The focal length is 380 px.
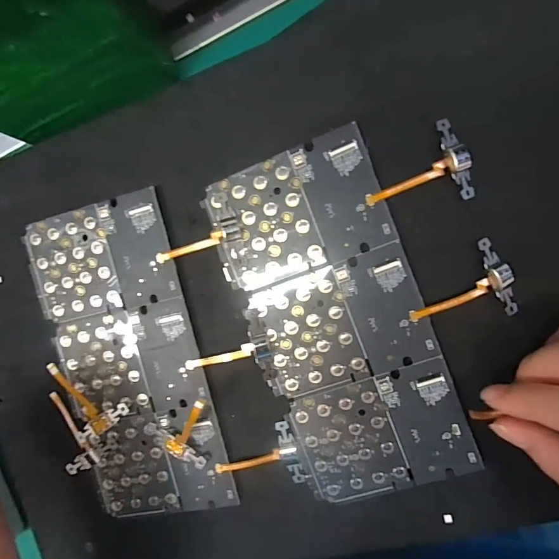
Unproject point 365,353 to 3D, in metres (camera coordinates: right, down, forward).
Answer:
(0.040, 0.035, 0.179)

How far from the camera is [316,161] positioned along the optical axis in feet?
0.57

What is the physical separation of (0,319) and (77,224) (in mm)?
77

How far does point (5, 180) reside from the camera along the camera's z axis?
0.21 meters

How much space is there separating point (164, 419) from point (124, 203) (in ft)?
0.37

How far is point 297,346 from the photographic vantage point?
0.601 ft

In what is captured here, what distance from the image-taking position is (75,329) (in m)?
0.20

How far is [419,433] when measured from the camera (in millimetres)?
178

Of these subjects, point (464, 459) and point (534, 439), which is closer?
point (534, 439)

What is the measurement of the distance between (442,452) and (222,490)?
111 millimetres

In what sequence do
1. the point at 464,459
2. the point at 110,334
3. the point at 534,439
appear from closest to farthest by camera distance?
1. the point at 534,439
2. the point at 464,459
3. the point at 110,334

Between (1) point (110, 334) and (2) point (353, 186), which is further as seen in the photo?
(1) point (110, 334)

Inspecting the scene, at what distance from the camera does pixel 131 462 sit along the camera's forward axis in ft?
0.68

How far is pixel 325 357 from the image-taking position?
0.599 feet

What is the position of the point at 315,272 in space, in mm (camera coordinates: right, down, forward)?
(17, -3, 179)

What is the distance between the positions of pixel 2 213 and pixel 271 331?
6.29 inches

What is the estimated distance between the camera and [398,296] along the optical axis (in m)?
0.17

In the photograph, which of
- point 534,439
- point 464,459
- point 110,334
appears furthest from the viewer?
point 110,334

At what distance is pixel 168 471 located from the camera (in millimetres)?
203

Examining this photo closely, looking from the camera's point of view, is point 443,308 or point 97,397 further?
point 97,397

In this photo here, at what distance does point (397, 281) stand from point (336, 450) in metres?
0.09

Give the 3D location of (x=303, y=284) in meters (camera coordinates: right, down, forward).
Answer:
(0.011, 0.002, 0.180)

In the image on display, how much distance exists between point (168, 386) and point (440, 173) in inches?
6.49
